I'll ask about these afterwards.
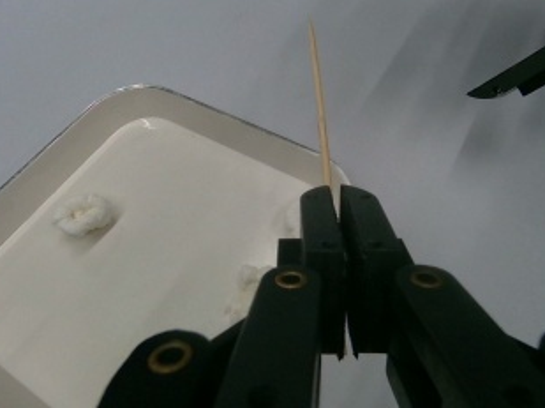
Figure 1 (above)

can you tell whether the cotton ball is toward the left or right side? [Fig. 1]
left
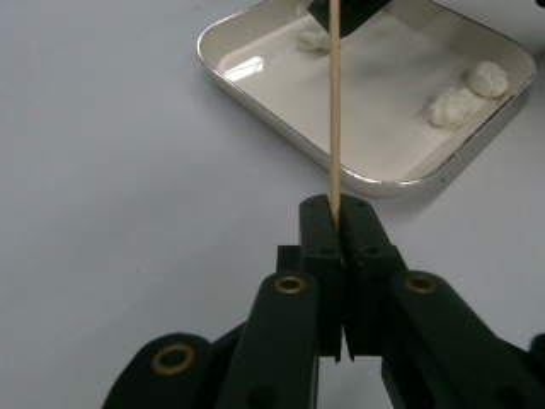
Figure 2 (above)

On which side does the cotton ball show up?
right
